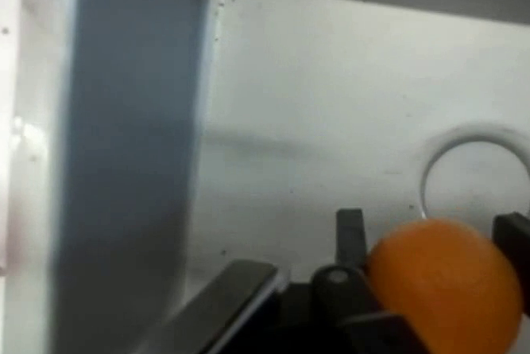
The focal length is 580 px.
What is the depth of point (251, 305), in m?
0.11
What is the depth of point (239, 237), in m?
0.22
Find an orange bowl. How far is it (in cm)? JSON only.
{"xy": [446, 301], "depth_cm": 13.1}
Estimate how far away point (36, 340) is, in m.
0.16
